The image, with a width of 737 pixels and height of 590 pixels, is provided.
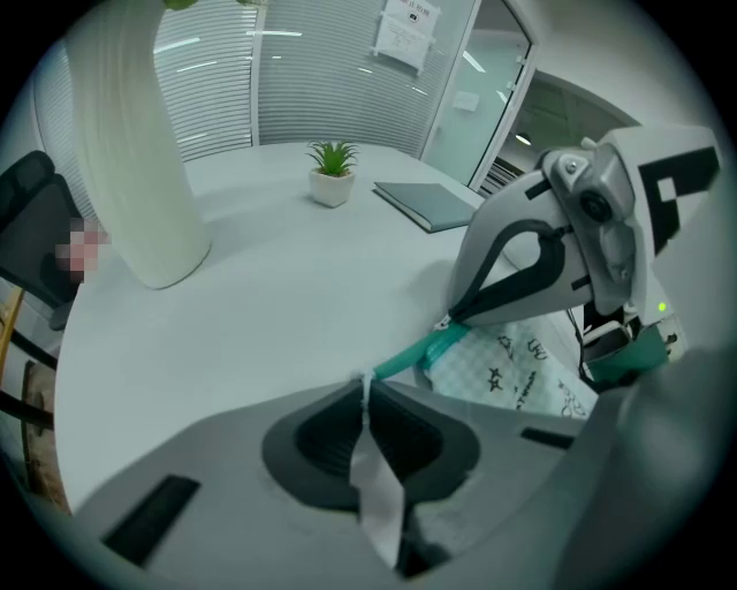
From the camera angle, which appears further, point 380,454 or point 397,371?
point 397,371

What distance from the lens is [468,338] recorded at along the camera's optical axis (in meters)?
0.117

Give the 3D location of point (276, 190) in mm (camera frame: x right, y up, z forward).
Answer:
(-148, 173, 242)

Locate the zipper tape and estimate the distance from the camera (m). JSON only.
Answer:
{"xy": [405, 358], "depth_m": 0.122}

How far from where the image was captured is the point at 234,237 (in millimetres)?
163

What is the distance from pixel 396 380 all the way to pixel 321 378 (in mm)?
56

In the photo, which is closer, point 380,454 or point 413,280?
point 380,454

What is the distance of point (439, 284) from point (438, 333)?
0.242 ft

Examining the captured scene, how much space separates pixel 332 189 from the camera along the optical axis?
8.15 inches

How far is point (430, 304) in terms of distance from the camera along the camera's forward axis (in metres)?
0.158

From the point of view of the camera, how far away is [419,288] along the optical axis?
0.168 metres

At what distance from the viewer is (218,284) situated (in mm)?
127

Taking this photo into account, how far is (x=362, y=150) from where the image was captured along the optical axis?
54.1cm

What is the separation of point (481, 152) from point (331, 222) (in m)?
2.184

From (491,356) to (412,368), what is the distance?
0.058 metres

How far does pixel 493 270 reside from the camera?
221mm

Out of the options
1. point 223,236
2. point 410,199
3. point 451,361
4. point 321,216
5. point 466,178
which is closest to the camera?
point 451,361

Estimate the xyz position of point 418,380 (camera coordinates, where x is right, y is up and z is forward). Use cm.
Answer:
(3.9, -6.5, 12.0)
